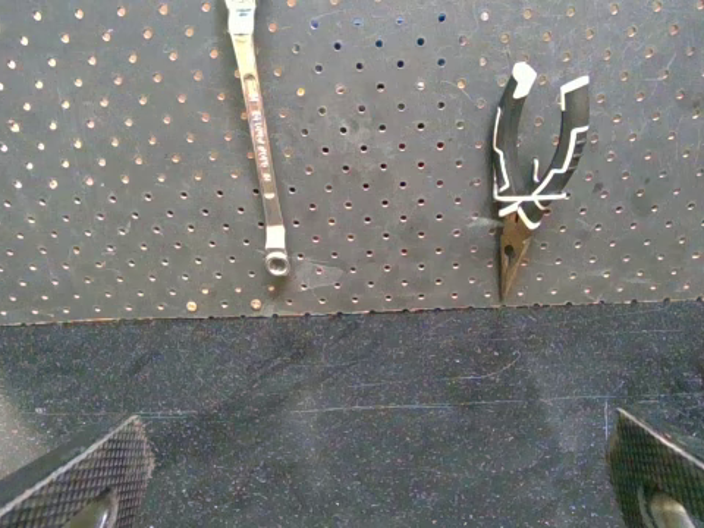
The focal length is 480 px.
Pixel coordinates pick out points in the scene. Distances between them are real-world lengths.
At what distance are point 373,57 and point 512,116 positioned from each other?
0.09 metres

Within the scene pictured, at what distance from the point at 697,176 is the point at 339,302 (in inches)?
10.63

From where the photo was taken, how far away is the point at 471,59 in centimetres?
29.3

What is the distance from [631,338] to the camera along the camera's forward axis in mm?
331

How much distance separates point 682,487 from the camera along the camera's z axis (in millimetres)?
68

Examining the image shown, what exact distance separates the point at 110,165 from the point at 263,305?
0.486 feet

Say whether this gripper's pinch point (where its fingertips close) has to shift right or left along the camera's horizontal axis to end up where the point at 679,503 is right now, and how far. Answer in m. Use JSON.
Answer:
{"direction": "right", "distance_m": 0.045}

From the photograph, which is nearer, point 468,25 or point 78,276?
point 468,25

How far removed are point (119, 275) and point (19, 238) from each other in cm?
7.5

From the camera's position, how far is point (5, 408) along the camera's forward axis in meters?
0.32

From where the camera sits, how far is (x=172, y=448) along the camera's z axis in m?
0.28

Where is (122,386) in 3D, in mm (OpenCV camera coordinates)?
(-156, 83, 327)

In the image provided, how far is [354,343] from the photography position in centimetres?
34.8

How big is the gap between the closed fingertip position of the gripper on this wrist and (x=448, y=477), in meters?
0.18

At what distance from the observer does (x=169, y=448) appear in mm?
280

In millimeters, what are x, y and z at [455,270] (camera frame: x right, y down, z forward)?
(79, 5, 359)

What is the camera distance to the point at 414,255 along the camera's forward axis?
35.5 centimetres

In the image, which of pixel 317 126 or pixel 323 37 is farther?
pixel 317 126

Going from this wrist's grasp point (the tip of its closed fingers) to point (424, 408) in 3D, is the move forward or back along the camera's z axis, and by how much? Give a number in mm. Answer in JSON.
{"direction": "forward", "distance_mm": 195}

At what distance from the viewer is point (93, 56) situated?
301 mm

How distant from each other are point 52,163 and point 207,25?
148 mm

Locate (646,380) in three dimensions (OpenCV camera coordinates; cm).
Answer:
(18.8, 7.5, 29.6)

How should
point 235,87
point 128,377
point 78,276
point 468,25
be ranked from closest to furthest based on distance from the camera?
point 468,25
point 235,87
point 128,377
point 78,276

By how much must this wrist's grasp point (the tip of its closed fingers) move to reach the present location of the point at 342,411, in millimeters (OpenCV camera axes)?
(-9, 55, 198)

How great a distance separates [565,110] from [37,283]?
39.9 cm

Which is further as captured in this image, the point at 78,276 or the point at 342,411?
the point at 78,276

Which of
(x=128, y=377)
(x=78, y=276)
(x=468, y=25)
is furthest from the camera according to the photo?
(x=78, y=276)
